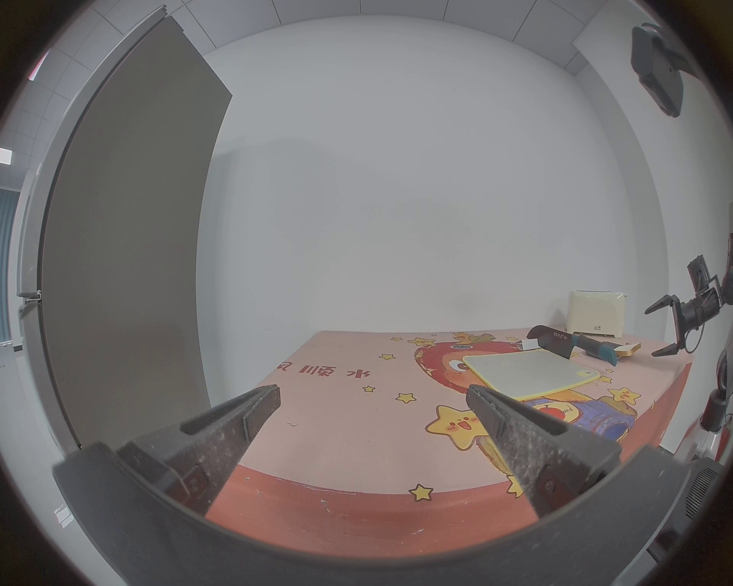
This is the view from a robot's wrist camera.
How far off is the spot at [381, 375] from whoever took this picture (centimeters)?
About 35.9 centimeters from the camera.
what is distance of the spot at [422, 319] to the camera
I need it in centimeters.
69.0 centimeters, roughly.
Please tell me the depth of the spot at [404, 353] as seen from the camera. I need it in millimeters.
479 millimeters from the camera.
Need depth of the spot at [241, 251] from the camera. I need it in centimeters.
Around 69.8 centimeters.
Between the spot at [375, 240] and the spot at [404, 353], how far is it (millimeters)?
Just about 395 millimeters.
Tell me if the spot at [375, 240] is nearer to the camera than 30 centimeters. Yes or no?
No.
